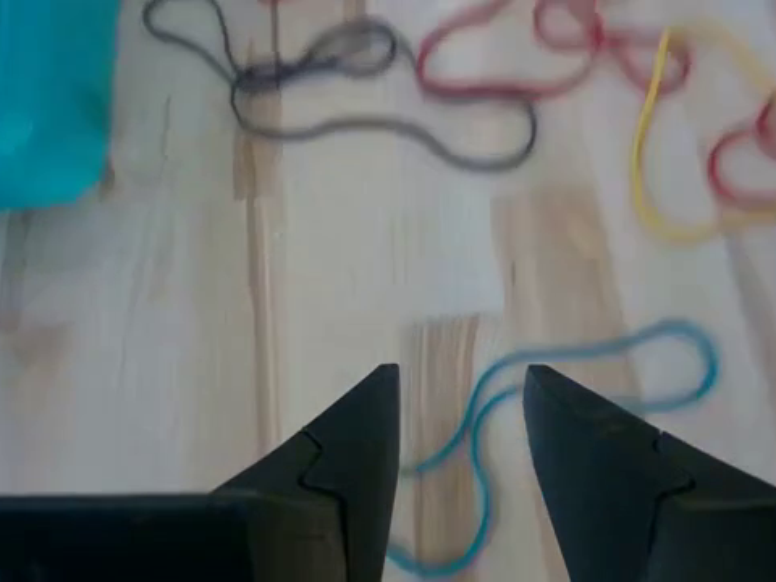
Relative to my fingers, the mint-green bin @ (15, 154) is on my left.
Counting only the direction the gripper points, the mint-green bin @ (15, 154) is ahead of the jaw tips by 104 mm.
